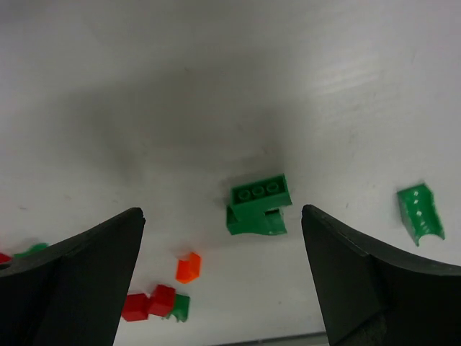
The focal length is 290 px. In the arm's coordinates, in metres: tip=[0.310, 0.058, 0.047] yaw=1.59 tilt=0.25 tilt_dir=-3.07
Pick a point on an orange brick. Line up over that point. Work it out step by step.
Orange brick: at (187, 266)
Spot straight below the gripper: (223, 188)
Gap right in the picture ≈ -0.027 m
Gap up in the picture ≈ -0.070 m
Picture right, in the arm's axes = (cos(yaw), sin(yaw)) = (cos(1.59), sin(1.59)) = (-0.019, 1.000)
Picture up, in the arm's axes = (-sin(yaw), cos(yaw)) = (-1.000, -0.019)
Move = gap right × picture right + gap up × picture up = -0.027 × (-0.019, 1.000) + (-0.070) × (-1.000, -0.019) = (0.071, -0.026) m
Target = tip + move = (0.310, 0.058) + (0.071, -0.026) = (0.381, 0.032) m
Distance to move = √(0.071² + (-0.026)²) = 0.076 m
Already lined up (within 0.02 m)? 0.076 ≥ 0.02, so no
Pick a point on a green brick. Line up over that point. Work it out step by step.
Green brick: at (260, 205)
Spot straight below the gripper: (223, 188)
Gap right in the picture ≈ 0.021 m
Gap up in the picture ≈ -0.001 m
Picture right, in the arm's axes = (cos(yaw), sin(yaw)) = (cos(1.59), sin(1.59)) = (-0.019, 1.000)
Picture up, in the arm's axes = (-sin(yaw), cos(yaw)) = (-1.000, -0.019)
Move = gap right × picture right + gap up × picture up = 0.021 × (-0.019, 1.000) + (-0.001) × (-1.000, -0.019) = (0.001, 0.021) m
Target = tip + move = (0.310, 0.058) + (0.001, 0.021) = (0.311, 0.079) m
Distance to move = √(0.001² + 0.021²) = 0.021 m
Already lined up (within 0.02 m)? 0.021 ≥ 0.02, so no
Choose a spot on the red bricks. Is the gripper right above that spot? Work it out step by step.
Red bricks: at (151, 300)
Spot straight below the gripper: (223, 188)
Gap right in the picture ≈ -0.062 m
Gap up in the picture ≈ -0.115 m
Picture right, in the arm's axes = (cos(yaw), sin(yaw)) = (cos(1.59), sin(1.59)) = (-0.019, 1.000)
Picture up, in the arm's axes = (-sin(yaw), cos(yaw)) = (-1.000, -0.019)
Move = gap right × picture right + gap up × picture up = -0.062 × (-0.019, 1.000) + (-0.115) × (-1.000, -0.019) = (0.116, -0.060) m
Target = tip + move = (0.310, 0.058) + (0.116, -0.060) = (0.426, -0.002) m
Distance to move = √(0.116² + (-0.060)²) = 0.131 m
Lined up (within 0.02 m)? 0.131 ≥ 0.02, so no
